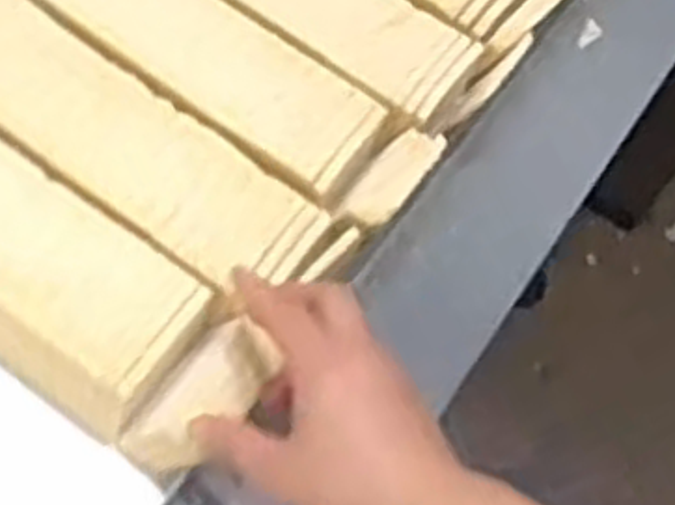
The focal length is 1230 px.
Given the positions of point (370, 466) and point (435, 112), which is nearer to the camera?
point (370, 466)

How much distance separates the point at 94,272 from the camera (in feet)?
2.032

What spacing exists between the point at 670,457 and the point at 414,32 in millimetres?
1148

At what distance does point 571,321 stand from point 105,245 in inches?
47.87

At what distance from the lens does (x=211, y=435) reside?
1.899 feet

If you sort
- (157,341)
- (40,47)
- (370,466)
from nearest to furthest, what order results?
(370,466) < (157,341) < (40,47)

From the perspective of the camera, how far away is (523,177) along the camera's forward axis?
0.766 meters

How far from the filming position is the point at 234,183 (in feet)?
2.176

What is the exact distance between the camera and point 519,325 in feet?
5.667

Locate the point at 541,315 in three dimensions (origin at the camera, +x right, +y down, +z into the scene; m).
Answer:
(0.281, 0.088, 1.736)

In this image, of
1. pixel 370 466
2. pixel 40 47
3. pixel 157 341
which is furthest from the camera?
pixel 40 47

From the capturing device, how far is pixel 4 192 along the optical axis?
2.071 ft

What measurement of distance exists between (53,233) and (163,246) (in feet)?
0.188

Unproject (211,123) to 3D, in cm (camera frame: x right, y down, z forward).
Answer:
(-7.0, -7.2, 68.3)

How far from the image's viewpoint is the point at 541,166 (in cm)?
77.2

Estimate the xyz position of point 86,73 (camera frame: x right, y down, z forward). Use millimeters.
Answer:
(-140, -100, 678)

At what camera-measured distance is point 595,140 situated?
2.607 ft

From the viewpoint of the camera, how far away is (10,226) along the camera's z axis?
62.3cm

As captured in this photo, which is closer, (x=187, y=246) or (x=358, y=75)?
(x=187, y=246)

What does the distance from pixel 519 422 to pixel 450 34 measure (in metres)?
1.022

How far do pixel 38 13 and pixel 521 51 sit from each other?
0.969 feet

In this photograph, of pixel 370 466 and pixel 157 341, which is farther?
pixel 157 341

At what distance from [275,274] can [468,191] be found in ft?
0.566
